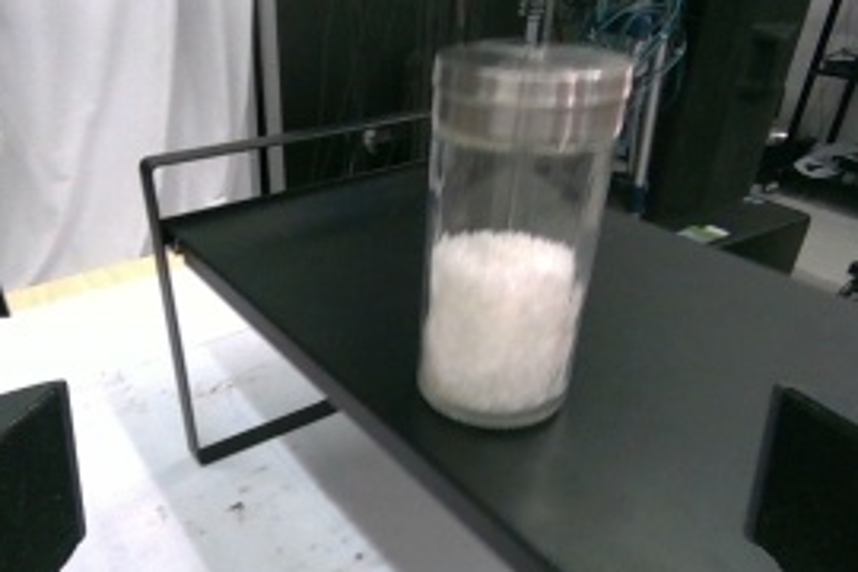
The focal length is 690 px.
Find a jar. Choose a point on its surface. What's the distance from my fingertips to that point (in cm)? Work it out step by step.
Where the fingertips would meet: pixel (403, 404), depth ≈ 11.2 cm
Jar: pixel (529, 100), depth ≈ 15.6 cm
Forward = object depth - fingertip depth = 15.6 - 11.2 = 4.4 cm
Right of the fingertips ≈ 3.2 cm
Down from the fingertips ≈ -6.6 cm
Distance = sqrt(forward^2 + right^2 + down^2) = sqrt(4.4^2 + 3.2^2 + (-6.6)^2) = 8.6 cm
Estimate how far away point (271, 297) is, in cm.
28.3
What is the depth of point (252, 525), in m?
0.374
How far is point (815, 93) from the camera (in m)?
2.857
